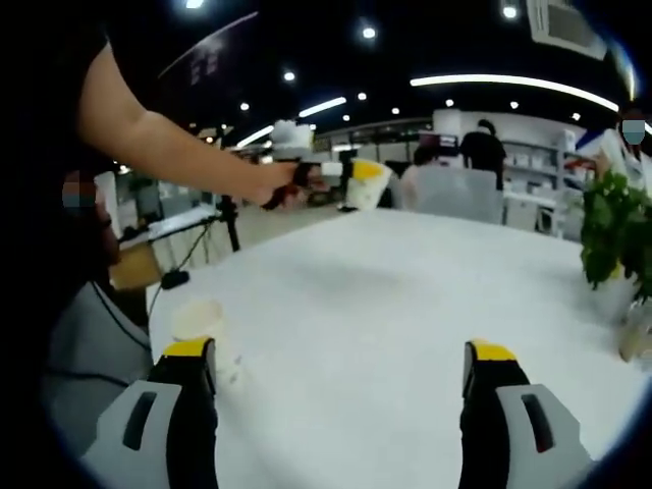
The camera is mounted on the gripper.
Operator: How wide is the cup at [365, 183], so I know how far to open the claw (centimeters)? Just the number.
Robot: 6.4
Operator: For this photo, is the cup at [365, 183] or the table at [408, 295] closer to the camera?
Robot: cup
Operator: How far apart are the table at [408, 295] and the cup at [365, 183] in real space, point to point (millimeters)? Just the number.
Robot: 227
